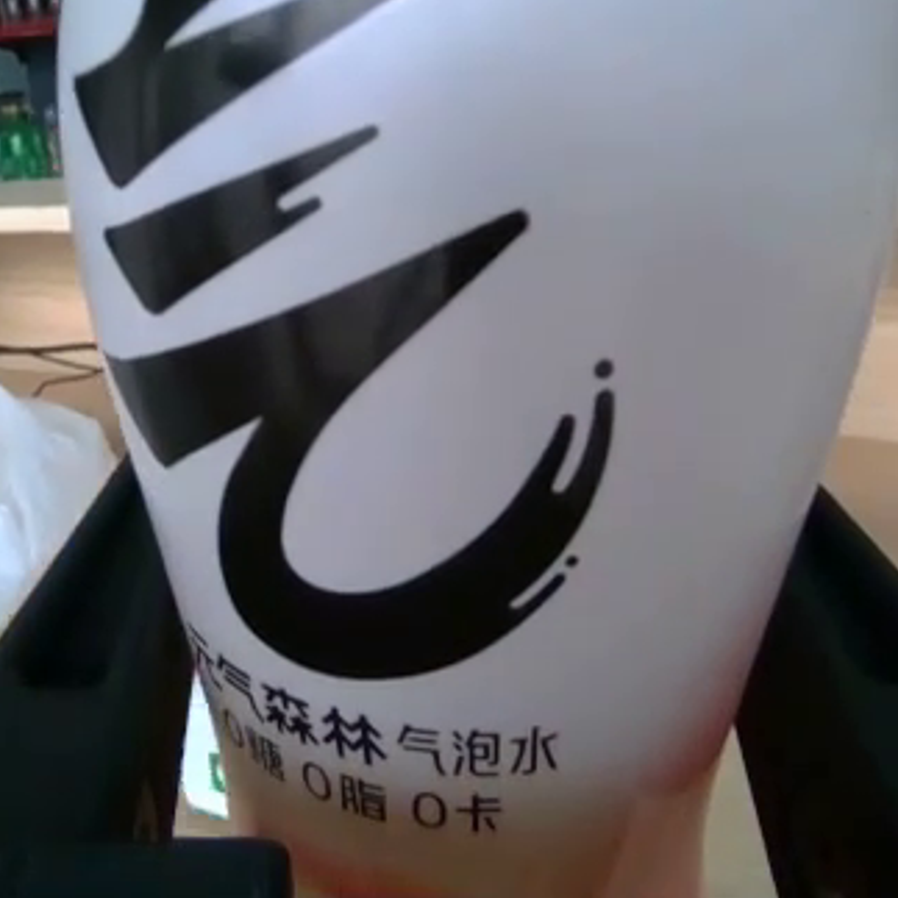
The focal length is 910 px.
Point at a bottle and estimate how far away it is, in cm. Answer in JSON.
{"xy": [468, 365], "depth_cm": 6.3}
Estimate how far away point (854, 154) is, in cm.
6.3
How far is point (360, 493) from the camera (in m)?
0.069
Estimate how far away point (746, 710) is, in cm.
9.9
